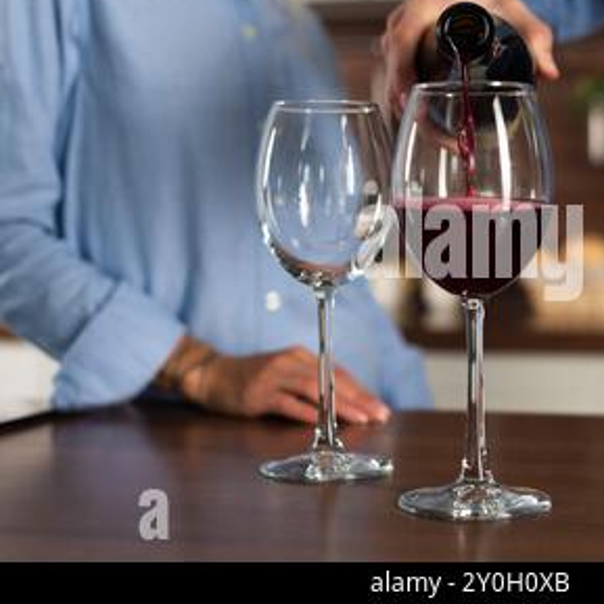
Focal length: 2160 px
1. How far is pixel (245, 291) from where the picture was taken?
[A] 616 centimetres
[B] 1247 centimetres
[C] 304 centimetres
[D] 150 centimetres
D
2. Along the viewing direction, how far away is pixel (308, 479)?
[A] 66 centimetres
[B] 112 centimetres
B
3. As seen in the photo, which lies farther from the camera: the wine glass with red wine at (473, 243) or pixel (49, 80)?
[A] the wine glass with red wine at (473, 243)
[B] pixel (49, 80)
B
4. How far away from the viewer does pixel (538, 230) sit?
[A] 204 centimetres
[B] 107 centimetres
B
